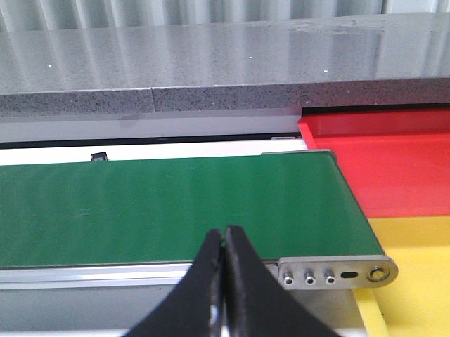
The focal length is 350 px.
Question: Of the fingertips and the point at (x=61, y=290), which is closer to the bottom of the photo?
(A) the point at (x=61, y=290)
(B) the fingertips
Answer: (A) the point at (x=61, y=290)

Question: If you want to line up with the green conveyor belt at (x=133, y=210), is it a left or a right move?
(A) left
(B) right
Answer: (A) left

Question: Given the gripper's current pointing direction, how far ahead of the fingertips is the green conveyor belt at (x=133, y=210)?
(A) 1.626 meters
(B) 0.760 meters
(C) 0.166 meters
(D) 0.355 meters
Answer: (C) 0.166 meters

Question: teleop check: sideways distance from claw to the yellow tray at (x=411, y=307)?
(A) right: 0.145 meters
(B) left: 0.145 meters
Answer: (A) right: 0.145 meters

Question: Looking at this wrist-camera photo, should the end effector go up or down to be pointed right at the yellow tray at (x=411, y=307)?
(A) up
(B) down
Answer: (B) down

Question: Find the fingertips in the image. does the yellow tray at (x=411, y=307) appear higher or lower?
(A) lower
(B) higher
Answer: (A) lower

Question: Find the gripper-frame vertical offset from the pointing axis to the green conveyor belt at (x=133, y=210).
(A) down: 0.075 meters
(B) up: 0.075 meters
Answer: (A) down: 0.075 meters

